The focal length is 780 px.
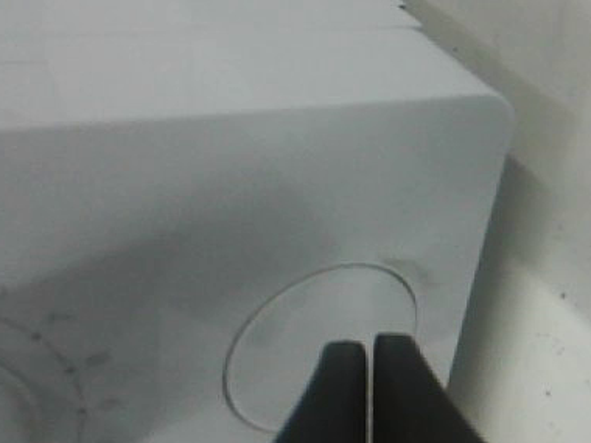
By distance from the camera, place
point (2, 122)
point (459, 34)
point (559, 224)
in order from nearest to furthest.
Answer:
point (2, 122) < point (559, 224) < point (459, 34)

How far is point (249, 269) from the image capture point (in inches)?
4.54

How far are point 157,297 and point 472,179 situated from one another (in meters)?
0.053

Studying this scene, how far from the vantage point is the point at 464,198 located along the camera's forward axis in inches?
4.95

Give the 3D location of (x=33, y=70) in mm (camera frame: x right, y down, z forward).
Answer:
(-35, -20, 106)

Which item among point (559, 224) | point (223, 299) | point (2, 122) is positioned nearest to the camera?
point (2, 122)

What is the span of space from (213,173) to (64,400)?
0.039 meters

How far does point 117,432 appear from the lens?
0.121m

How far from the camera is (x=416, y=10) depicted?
6.93 inches

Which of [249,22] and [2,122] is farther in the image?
[249,22]

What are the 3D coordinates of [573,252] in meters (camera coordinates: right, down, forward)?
(0.050, 0.006, 0.137)

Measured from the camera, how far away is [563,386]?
14.3 cm

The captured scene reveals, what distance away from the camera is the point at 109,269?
0.106 m

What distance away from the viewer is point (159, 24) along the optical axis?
127 mm

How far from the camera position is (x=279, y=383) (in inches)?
5.11

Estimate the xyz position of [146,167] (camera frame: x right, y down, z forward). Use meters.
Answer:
(-0.019, -0.007, 0.101)

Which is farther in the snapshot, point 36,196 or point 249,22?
point 249,22

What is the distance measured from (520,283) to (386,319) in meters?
0.035

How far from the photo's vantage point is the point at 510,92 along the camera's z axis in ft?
0.486

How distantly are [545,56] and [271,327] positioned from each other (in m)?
0.069
